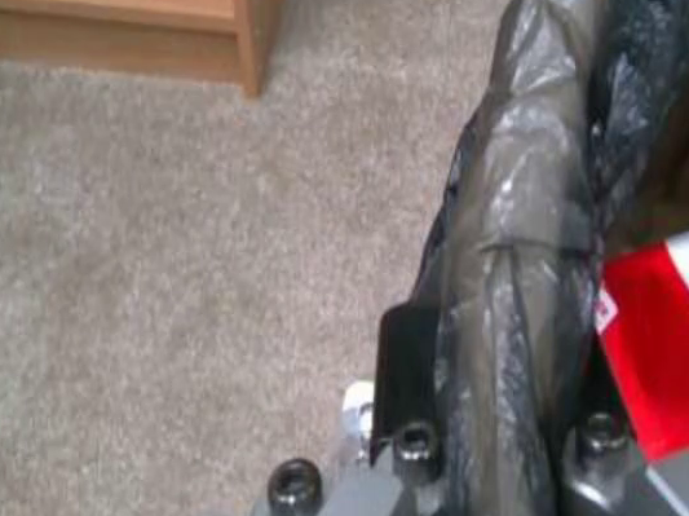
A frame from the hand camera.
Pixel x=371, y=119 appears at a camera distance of 66.4 cm.
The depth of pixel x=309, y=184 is 62.1 cm.
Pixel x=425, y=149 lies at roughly 64.2 cm from the camera.
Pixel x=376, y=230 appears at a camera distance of 59.3 cm.
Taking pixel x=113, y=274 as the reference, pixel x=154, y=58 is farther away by 11.3 cm.
